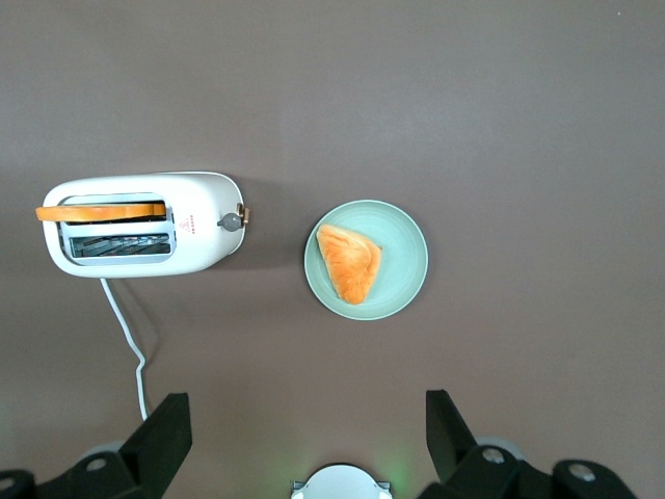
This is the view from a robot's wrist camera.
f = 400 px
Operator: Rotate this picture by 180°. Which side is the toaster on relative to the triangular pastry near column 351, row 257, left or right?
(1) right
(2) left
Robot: 1
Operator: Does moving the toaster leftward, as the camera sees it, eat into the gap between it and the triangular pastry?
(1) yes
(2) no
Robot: 2
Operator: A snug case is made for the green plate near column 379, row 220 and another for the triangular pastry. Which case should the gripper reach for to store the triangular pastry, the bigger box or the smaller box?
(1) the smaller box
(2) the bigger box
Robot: 1
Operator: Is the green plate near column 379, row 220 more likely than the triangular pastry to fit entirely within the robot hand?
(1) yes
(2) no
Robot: 2
